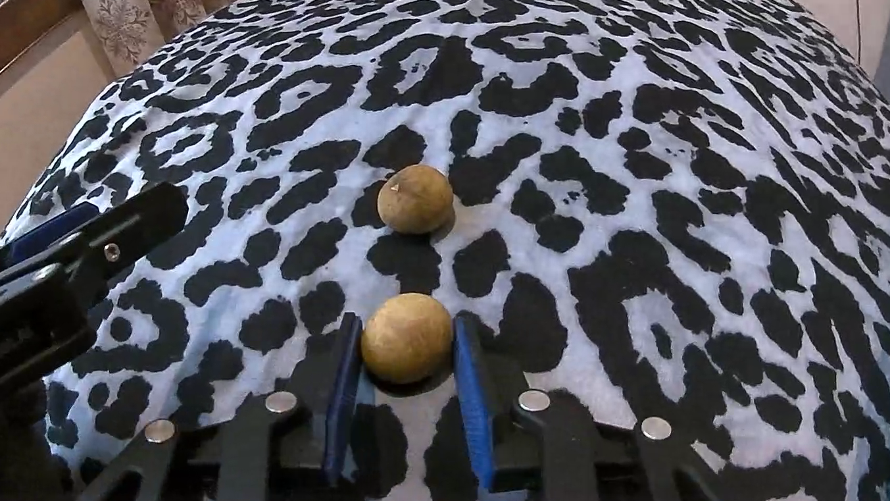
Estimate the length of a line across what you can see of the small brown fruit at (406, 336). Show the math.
Actual size: about 2.7 cm
Opposite edges: (406, 293), (406, 383)
Size in the image = 383 - 293 = 90 px
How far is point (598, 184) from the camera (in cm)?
15.3
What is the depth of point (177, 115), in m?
0.26
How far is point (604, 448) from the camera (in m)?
0.06
